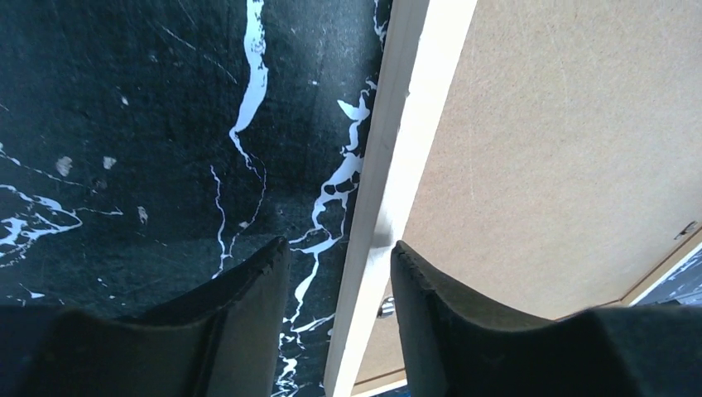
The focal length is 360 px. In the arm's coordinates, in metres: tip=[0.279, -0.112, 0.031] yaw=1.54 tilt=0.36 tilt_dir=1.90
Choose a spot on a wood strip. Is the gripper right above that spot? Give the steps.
Wood strip: at (417, 68)
Spot straight below the gripper: (327, 217)
Error right in the picture ≈ 0.026 m
Error up in the picture ≈ 0.072 m
Picture right, in the arm's axes = (cos(yaw), sin(yaw)) = (cos(1.54), sin(1.54)) = (0.031, 1.000)
Picture up, in the arm's axes = (-sin(yaw), cos(yaw)) = (-1.000, 0.031)
Move = error right × picture right + error up × picture up = 0.026 × (0.031, 1.000) + 0.072 × (-1.000, 0.031) = (-0.071, 0.028) m
Goal = tip + move = (0.279, -0.112) + (-0.071, 0.028) = (0.208, -0.084) m
Length of the move = √((-0.071)² + 0.028²) = 0.076 m
Lined up (within 0.02 m)? 0.076 ≥ 0.02, so no
